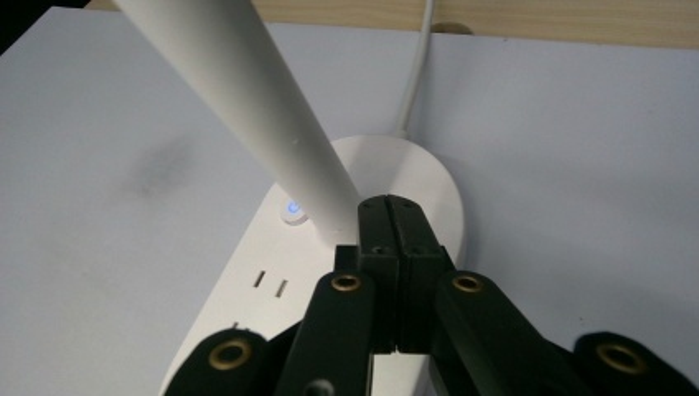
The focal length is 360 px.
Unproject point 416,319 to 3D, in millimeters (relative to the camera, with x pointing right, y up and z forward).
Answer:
(15, -26, 78)

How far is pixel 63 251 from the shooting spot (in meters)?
0.251

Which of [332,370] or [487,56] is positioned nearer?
[332,370]

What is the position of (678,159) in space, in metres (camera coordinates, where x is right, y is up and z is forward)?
(0.148, 0.018, 0.159)

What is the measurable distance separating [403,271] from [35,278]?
0.948 feet

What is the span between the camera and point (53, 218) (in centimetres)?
27.2

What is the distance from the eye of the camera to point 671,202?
15.2cm

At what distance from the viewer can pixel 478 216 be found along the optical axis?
175 mm

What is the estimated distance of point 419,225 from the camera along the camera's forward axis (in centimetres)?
8.9

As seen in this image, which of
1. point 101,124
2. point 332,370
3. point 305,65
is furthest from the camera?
point 101,124

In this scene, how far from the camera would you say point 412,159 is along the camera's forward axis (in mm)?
169

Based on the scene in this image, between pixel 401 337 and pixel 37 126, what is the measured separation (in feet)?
1.396

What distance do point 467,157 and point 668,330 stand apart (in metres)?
0.108

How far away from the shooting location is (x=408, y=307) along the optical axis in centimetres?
7.7

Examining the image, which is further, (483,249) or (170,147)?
(170,147)

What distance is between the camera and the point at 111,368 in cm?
19.5
